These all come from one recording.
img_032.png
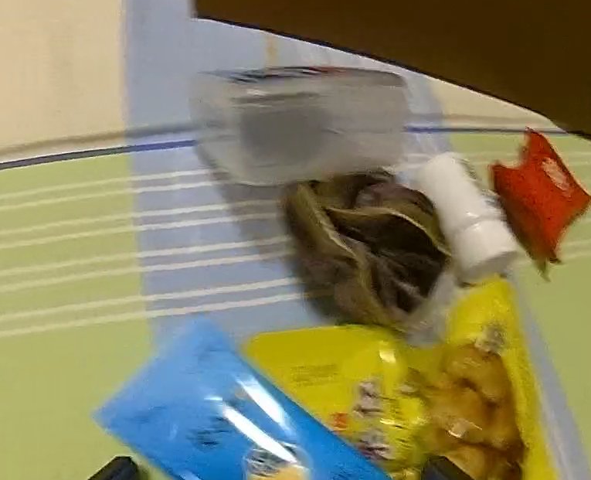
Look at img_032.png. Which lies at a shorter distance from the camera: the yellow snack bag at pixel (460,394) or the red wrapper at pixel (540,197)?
The yellow snack bag
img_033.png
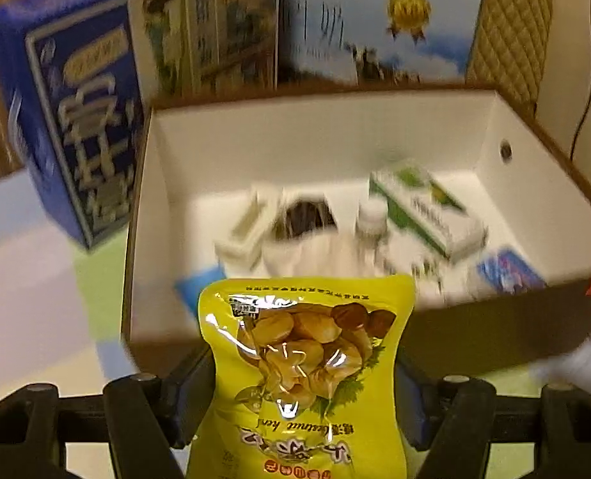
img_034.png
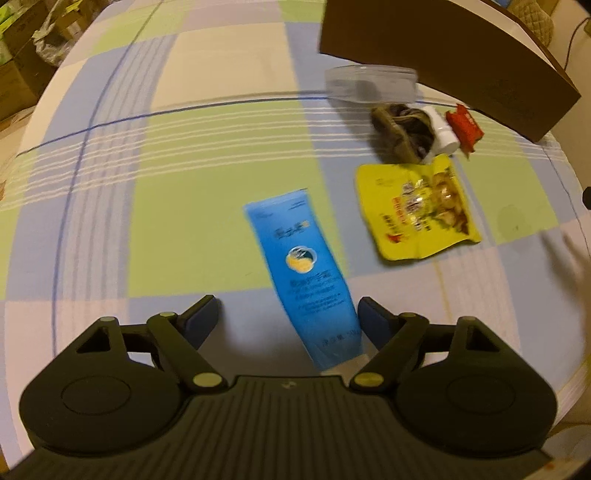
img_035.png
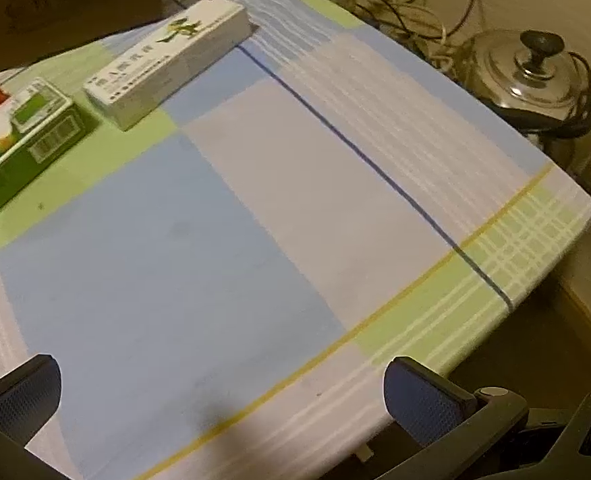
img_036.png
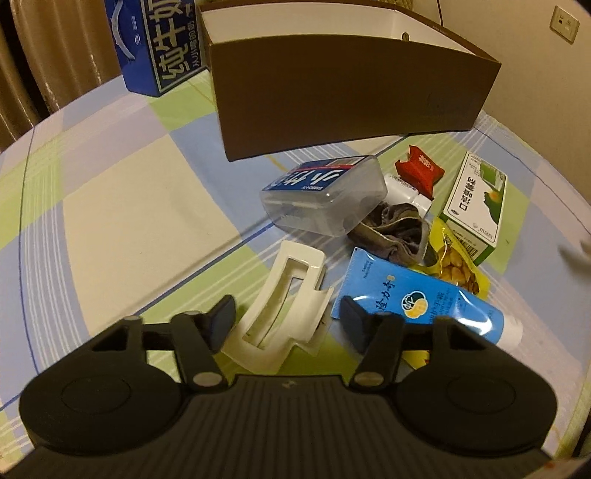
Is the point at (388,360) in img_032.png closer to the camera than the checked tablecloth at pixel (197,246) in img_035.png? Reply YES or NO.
YES
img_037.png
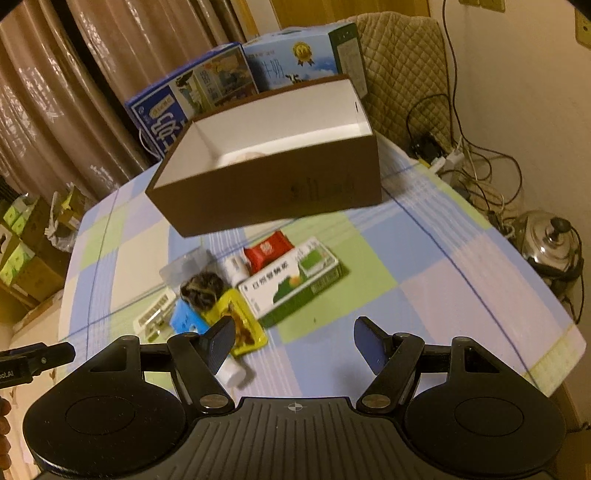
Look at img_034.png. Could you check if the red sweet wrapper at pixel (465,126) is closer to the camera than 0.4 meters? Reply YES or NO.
YES
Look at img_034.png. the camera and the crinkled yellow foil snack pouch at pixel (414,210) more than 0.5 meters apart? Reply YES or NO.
NO
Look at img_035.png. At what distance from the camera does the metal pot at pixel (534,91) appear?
0.531 meters
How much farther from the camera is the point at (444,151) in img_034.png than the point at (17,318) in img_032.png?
0.037 meters
